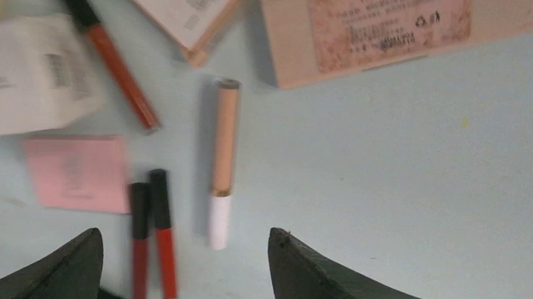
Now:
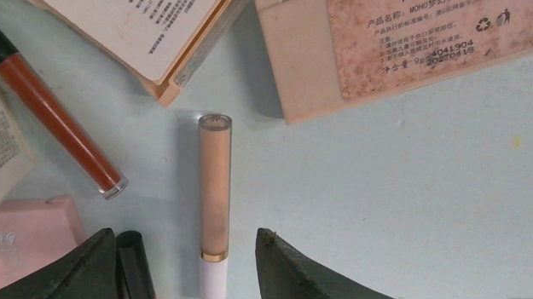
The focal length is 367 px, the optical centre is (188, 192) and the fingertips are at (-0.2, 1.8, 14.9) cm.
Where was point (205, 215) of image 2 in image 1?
[216, 159]
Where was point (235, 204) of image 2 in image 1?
[241, 154]
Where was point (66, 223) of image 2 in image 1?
[116, 157]
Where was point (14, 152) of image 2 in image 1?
[87, 94]
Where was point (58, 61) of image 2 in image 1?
[128, 33]
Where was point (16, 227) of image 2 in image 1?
[80, 153]
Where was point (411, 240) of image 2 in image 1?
[381, 202]
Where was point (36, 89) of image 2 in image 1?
[110, 49]
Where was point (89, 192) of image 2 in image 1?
[135, 134]
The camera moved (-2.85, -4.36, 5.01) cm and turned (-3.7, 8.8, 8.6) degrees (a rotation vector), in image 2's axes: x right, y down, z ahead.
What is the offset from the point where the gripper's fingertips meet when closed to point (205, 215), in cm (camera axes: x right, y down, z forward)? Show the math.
In image 1: (216, 159)
Lens distortion: small
Corrected for the turn = (216, 159) rotated by (3.7, -8.8, -8.6) degrees = (153, 135)
Disparity in y = 135 - 215 = -80 px
Pixels from centre = 135 - 192 = -57 px
Depth = (focal length * move down - pixels from centre * move ahead) / disparity = (367 * (-4.36) - (-57) * 5.01) / (-80) = (-1600.12 - (-285.57)) / (-80) = -1314.55 / (-80) = 16.4 cm
Right of the camera = (x - centre x) * depth / focal length = (205 - 188) * 16.4 / 367 = 0.8 cm
Down from the camera = (y - centre y) * depth / focal length = (215 - 192) * 16.4 / 367 = 1.0 cm
Offset = (right, down, depth) - fingertips = (0.8, 1.0, 16.4) - (-0.2, 1.8, 14.9) = (1.0, -0.8, 1.5) cm
Between the fingers? no
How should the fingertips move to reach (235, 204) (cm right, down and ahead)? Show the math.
In image 1: (241, 154)
Lens distortion: small
Corrected for the turn = (241, 154) rotated by (3.7, -8.8, -8.6) degrees = (177, 127)
Disparity in y = 127 - 204 = -77 px
Pixels from centre = 127 - 192 = -65 px
Depth = (focal length * move down - pixels from centre * move ahead) / disparity = (367 * (-4.36) - (-65) * 5.01) / (-77) = (-1600.12 - (-325.65)) / (-77) = -1274.47 / (-77) = 16.6 cm
Right of the camera = (x - centre x) * depth / focal length = (235 - 188) * 16.6 / 367 = 2.1 cm
Down from the camera = (y - centre y) * depth / focal length = (204 - 192) * 16.6 / 367 = 0.5 cm
Offset = (right, down, depth) - fingertips = (2.1, 0.5, 16.6) - (-0.2, 1.8, 14.9) = (2.3, -1.3, 1.7) cm
Between the fingers? no
